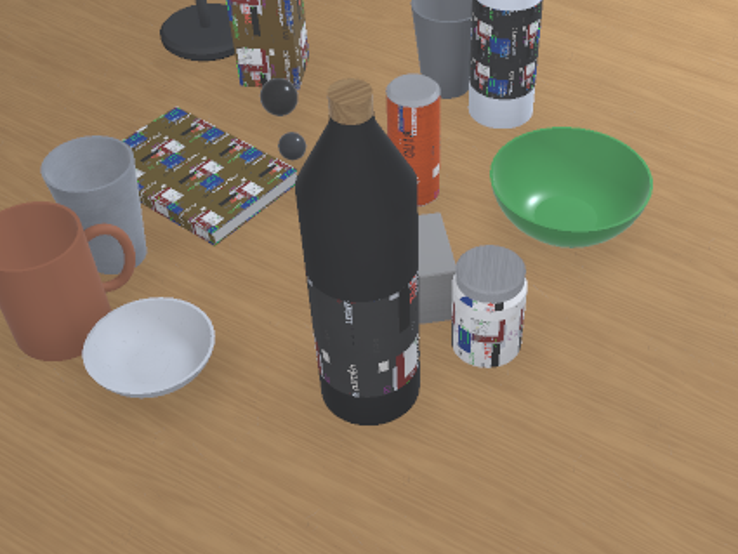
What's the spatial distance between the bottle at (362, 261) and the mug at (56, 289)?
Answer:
30.0 cm
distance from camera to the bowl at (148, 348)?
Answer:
92.8 cm
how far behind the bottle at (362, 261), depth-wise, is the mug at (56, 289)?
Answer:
15.2 cm
